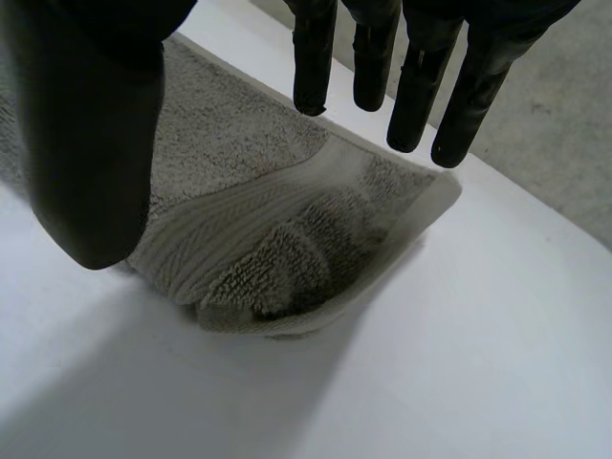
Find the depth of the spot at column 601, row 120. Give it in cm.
It's 53.5 cm away.
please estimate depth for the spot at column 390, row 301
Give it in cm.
The spot at column 390, row 301 sits about 22.4 cm away.
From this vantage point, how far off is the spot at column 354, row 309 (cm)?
Somewhere near 20.6 cm.
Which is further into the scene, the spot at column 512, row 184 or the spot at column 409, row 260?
My answer is the spot at column 512, row 184.
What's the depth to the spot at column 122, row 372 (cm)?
Around 12.9 cm.
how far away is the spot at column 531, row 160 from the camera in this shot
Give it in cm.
The camera is 59.3 cm from the spot at column 531, row 160.
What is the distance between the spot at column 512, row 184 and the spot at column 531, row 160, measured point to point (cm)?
5.0 cm or so.
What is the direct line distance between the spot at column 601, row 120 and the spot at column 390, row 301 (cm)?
Approximately 52.6 cm.
